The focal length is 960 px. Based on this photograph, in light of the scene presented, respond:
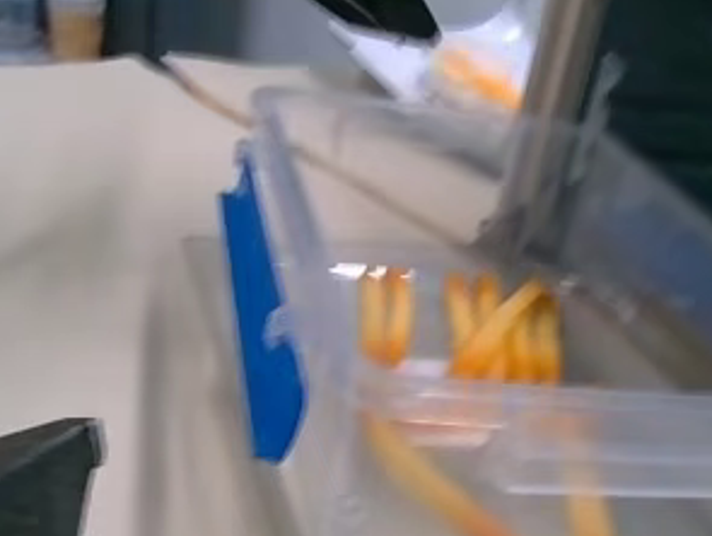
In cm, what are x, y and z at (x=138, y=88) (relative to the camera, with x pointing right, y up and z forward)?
(-15.5, 12.6, 69.6)

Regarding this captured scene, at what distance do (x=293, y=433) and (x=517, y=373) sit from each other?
115mm

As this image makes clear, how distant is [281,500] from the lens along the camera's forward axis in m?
0.293

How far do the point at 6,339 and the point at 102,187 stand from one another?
0.545ft

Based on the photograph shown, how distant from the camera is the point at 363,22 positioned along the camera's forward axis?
0.307m

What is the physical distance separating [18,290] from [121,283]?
4.3cm

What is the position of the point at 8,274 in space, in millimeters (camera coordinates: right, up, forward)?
(-148, -3, 409)

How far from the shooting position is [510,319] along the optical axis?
34.2 centimetres

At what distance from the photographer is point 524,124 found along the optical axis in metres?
0.401

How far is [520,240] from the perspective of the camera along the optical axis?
0.424m

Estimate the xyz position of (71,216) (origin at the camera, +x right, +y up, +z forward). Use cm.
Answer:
(-13.9, 2.5, 47.2)

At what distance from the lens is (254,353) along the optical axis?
0.267 metres

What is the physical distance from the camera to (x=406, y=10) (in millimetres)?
303

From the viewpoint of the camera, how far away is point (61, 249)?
437mm

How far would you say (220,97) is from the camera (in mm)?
699
